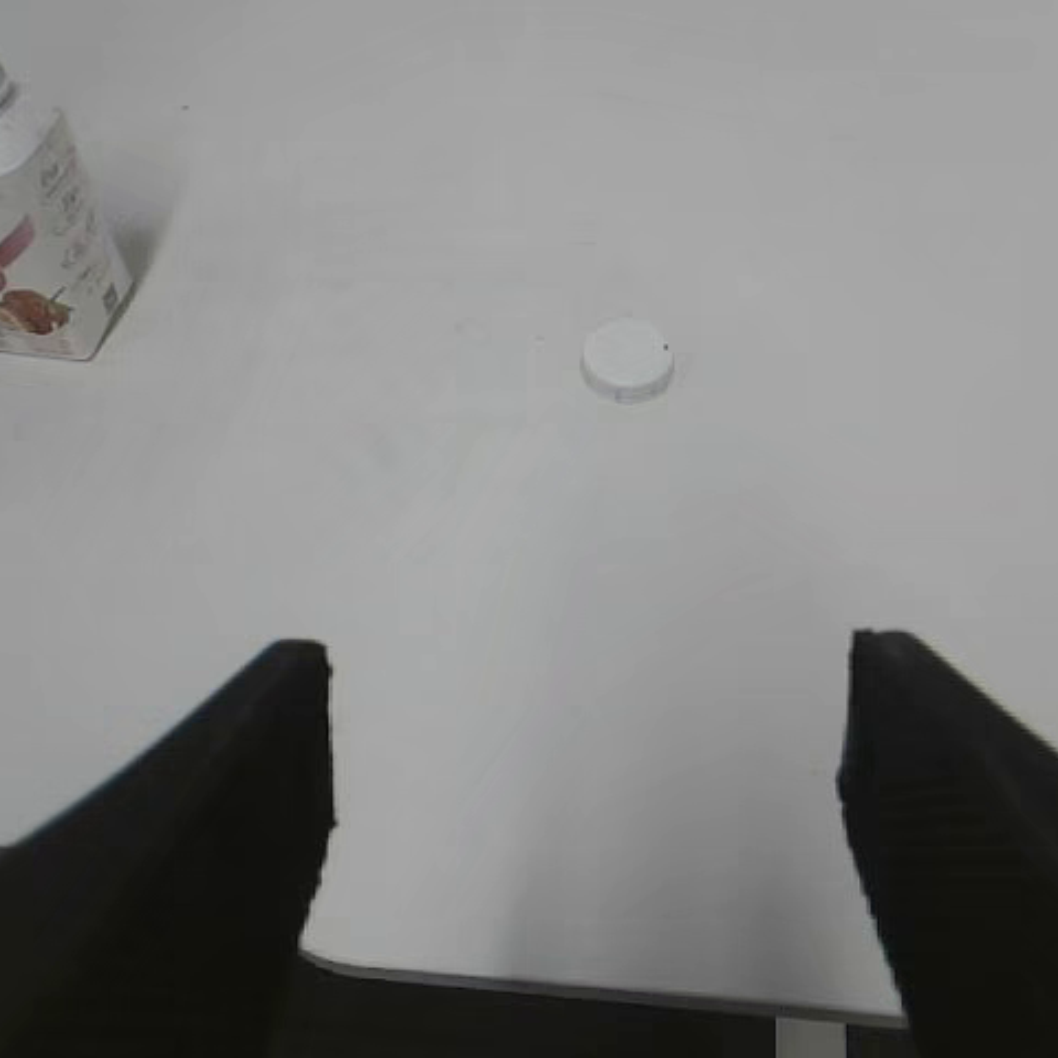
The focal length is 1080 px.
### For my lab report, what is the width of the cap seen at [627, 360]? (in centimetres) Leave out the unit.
4.0

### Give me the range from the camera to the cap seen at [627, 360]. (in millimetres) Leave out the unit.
463

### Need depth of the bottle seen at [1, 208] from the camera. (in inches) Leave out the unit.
15.8

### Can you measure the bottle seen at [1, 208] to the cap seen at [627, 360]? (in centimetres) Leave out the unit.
24.5

